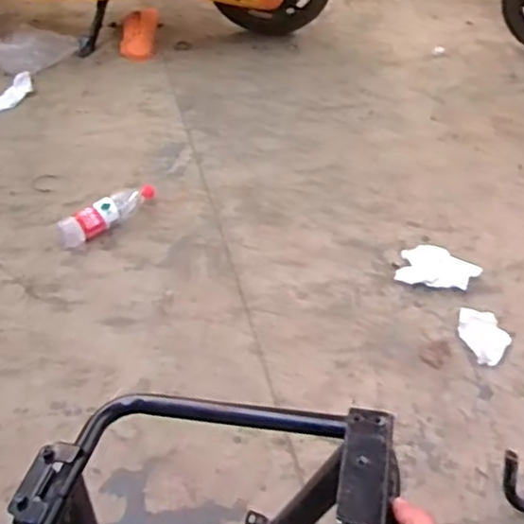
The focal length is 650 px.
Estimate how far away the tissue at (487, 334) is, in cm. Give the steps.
Edges: (460, 308), (501, 361)
Physical span ≈ 11.5 cm
Span in the image = √((501 - 460)² + (361 - 308)²) = 67 px
Depth = focal length · physical span / span in the image = 650 · 11.5 / 67 = 111.6 cm
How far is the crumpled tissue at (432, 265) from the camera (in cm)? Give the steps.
Edges: (400, 259), (482, 271)
Physical span ≈ 15.4 cm
Span in the image = √((482 - 400)² + (271 - 259)²) = 83 px
Depth = focal length · physical span / span in the image = 650 · 15.4 / 83 = 120.6 cm
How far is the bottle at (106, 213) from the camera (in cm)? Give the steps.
Edges: (60, 239), (154, 188)
Physical span ≈ 21.6 cm
Span in the image = √((154 - 60)² + (239 - 188)²) = 107 px
Depth = focal length · physical span / span in the image = 650 · 21.6 / 107 = 131.2 cm
